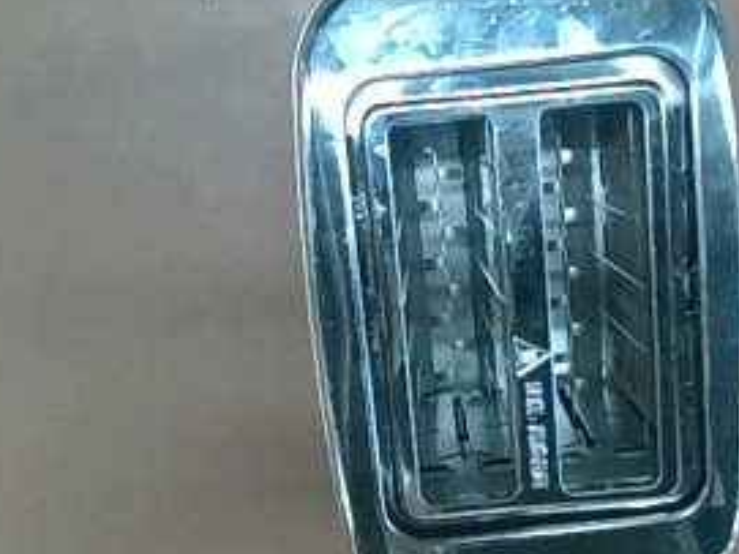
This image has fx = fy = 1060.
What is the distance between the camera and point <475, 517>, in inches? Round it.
15 in
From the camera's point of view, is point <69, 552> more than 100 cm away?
no
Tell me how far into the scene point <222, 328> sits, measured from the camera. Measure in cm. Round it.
56 cm
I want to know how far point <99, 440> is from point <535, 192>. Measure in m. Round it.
0.31 m
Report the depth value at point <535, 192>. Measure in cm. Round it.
37 cm
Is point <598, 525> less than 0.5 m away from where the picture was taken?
yes
